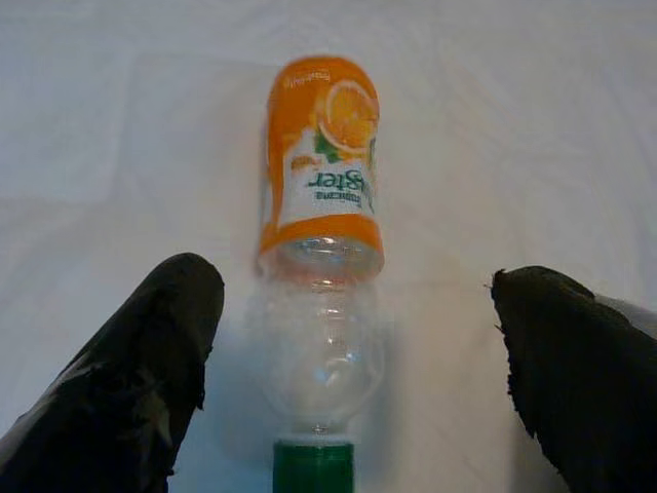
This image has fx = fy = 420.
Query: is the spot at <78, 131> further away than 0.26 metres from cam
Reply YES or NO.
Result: NO
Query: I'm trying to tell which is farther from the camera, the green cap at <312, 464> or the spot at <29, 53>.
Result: The spot at <29, 53>
